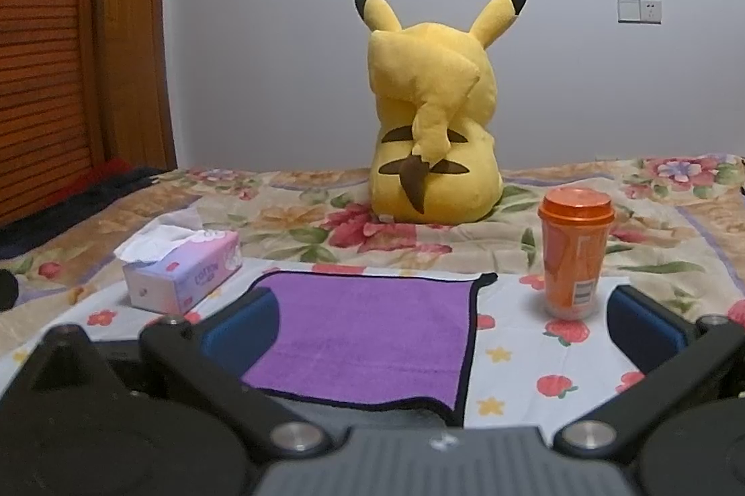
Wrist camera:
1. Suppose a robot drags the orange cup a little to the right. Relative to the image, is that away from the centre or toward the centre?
Away from the centre.
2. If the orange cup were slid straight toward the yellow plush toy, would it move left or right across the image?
Left.
